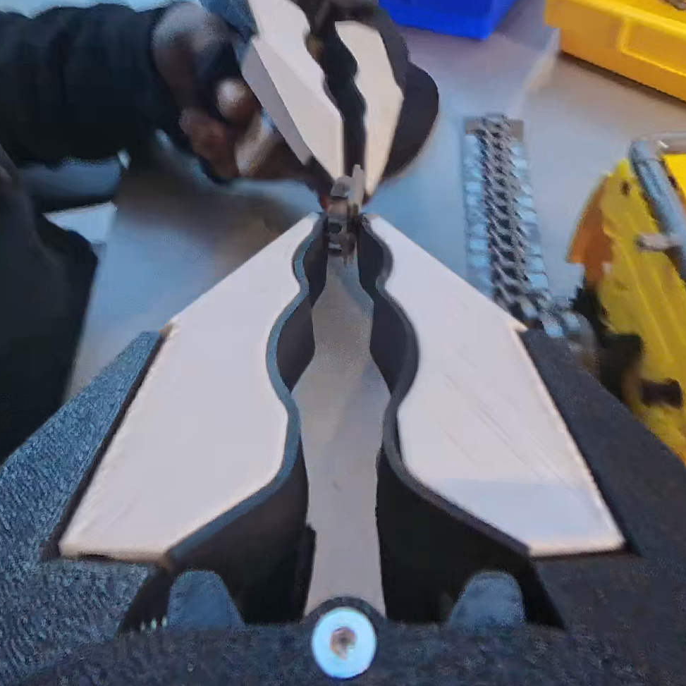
### Camera-to-spot at pixel (601, 205) range?
Options: 0.203 meters | 0.107 meters | 0.386 meters
0.203 meters

### What's the front-to-back distance from the spot at pixel (199, 168) to the spot at pixel (415, 53), relative to the camera?
Options: 0.036 meters | 0.050 meters | 0.071 meters | 0.025 meters
0.071 meters

### what depth is the spot at pixel (235, 459) at
Options: 0.076 meters | 0.233 meters | 0.133 meters
0.076 meters

### How far apart are the spot at pixel (254, 418) and the spot at pixel (601, 205) in real space, point to point?
Options: 0.092 meters | 0.048 meters | 0.174 meters
0.174 meters

### Depth difference? the spot at pixel (536, 162) vs. the spot at pixel (254, 418).
Options: 0.153 meters | 0.090 meters | 0.260 meters | 0.053 meters
0.260 meters

### Distance from the spot at pixel (646, 654) to the spot at pixel (199, 168)?
Options: 0.350 meters | 0.135 meters | 0.084 meters | 0.217 meters
0.350 meters

### I want to know how far the spot at pixel (646, 654) is from the camera.
Options: 0.102 meters | 0.058 meters
0.058 meters

### Distance from the spot at pixel (415, 53) to the spot at pixel (536, 162)?
Options: 0.059 meters | 0.096 meters | 0.156 meters
0.156 meters

